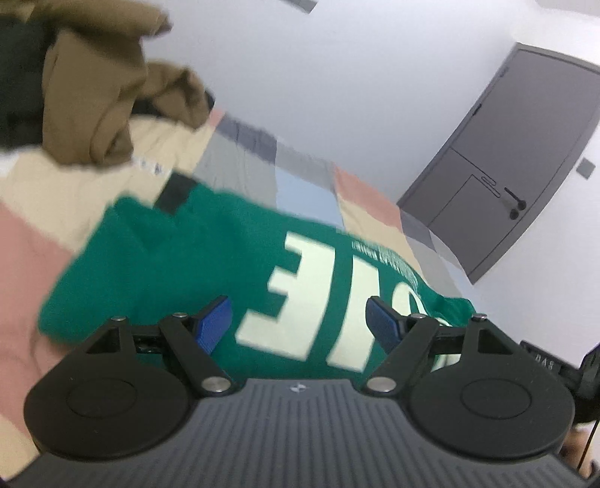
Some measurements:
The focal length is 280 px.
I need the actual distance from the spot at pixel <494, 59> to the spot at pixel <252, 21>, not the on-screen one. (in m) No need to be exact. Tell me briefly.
Estimated: 1.7 m.
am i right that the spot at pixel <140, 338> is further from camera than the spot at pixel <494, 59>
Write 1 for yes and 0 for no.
0
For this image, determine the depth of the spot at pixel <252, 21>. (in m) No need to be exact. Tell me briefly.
Approximately 1.2 m.
